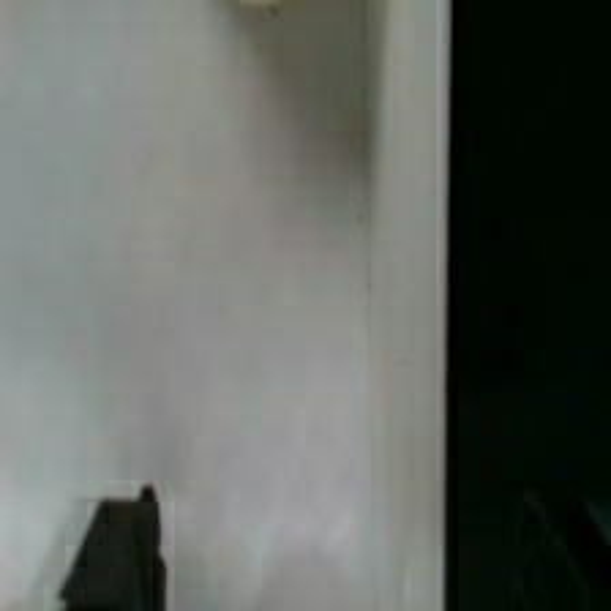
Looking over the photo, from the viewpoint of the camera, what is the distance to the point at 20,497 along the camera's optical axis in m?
0.099

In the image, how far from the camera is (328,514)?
0.105 metres

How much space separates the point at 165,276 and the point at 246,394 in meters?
0.023

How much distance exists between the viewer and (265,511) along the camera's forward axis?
10.4 cm

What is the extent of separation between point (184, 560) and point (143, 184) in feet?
0.168

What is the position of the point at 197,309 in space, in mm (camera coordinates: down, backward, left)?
(1, -96, 25)

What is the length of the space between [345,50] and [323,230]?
0.071ft

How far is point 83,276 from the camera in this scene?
0.093 metres

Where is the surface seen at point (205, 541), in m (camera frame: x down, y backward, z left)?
(0.033, -0.104, 0.025)

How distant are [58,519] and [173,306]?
4.0 centimetres

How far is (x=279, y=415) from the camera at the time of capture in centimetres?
10.1

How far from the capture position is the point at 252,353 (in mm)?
98

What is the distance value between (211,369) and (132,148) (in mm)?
31

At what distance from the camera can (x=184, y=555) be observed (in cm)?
10.4

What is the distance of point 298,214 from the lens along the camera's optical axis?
0.094m

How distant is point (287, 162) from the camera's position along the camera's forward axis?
0.092m

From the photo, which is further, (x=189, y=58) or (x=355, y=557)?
(x=355, y=557)

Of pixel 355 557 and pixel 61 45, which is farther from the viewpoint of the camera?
pixel 355 557

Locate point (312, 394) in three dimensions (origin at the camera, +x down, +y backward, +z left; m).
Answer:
(0.012, -0.100, -0.001)
